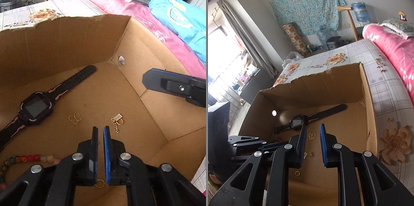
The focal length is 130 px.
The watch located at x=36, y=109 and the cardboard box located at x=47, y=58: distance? 7 cm.
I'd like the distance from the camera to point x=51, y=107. 18 cm.
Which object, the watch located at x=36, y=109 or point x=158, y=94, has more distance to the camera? Point x=158, y=94.
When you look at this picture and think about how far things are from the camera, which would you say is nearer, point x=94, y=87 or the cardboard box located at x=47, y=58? The cardboard box located at x=47, y=58.
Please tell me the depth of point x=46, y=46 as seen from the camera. 15 cm.
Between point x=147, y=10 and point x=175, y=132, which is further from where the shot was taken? Point x=147, y=10.
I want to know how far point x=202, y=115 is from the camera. 15 cm.
